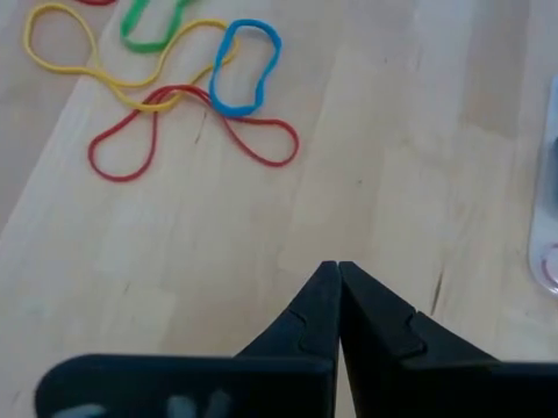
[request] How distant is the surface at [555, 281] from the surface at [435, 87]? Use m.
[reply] About 0.151 m.
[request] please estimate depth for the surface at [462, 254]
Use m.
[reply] About 0.230 m.
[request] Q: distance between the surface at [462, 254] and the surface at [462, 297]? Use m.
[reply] About 0.026 m.
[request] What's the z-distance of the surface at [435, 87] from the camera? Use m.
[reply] About 0.259 m.
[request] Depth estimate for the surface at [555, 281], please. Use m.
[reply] About 0.236 m.
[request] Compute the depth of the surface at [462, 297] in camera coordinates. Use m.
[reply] About 0.223 m.
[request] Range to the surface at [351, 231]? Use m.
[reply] About 0.221 m.
